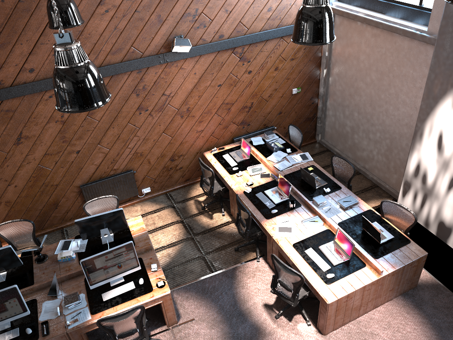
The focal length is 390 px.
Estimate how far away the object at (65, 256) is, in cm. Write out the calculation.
Edge pixels: (57, 257), (75, 254)
Physical span ≈ 27.4 cm
Span in pixels = √((75 − 57)² + (257 − 254)²) = 18 px
Distance = focal length × physical span ÷ span in pixels = 390 × 27.4 ÷ 18 = 593.7 cm
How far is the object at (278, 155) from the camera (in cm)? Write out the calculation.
Edge pixels: (268, 159), (287, 153)
Physical span ≈ 38.2 cm
Span in pixels = √((287 − 268)² + (159 − 153)²) = 20 px
Distance = focal length × physical span ÷ span in pixels = 390 × 38.2 ÷ 20 = 744.9 cm
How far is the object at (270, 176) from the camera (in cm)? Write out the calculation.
Edge pixels: (260, 174), (277, 178)
Physical span ≈ 32.9 cm
Span in pixels = √((277 − 260)² + (178 − 174)²) = 17 px
Distance = focal length × physical span ÷ span in pixels = 390 × 32.9 ÷ 17 = 754.8 cm
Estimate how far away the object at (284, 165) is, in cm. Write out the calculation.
Edge pixels: (274, 166), (287, 158)
Physical span ≈ 29.5 cm
Span in pixels = √((287 − 274)² + (166 − 158)²) = 15 px
Distance = focal length × physical span ÷ span in pixels = 390 × 29.5 ÷ 15 = 767.0 cm
